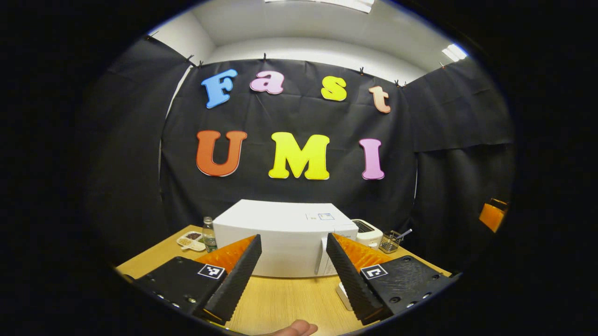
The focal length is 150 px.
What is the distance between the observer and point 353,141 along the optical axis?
2.764 feet

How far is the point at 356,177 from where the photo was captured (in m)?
0.820

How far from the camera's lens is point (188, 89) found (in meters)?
0.667

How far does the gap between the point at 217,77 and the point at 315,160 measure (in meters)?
0.943

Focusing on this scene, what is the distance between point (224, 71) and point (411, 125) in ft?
4.814

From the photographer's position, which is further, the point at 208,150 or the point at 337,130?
the point at 337,130

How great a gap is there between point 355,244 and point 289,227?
0.891 feet

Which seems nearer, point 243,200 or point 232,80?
point 243,200

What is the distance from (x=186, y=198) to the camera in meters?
0.677

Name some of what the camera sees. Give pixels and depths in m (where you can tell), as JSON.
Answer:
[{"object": "white microwave oven", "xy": [280, 238], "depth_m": 0.340}, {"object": "person", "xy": [294, 329]}]

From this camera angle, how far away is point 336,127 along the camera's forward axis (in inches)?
33.44

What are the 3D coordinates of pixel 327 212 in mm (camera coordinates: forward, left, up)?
(509, -110, -170)

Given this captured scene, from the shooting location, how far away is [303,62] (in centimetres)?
82.2

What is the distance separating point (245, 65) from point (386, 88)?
1.112m

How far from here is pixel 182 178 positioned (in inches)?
26.26

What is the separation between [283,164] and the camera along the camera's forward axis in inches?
31.65

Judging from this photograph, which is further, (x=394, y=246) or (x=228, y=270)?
(x=394, y=246)

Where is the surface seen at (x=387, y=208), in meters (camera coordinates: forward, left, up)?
(0.822, -0.593, -0.286)
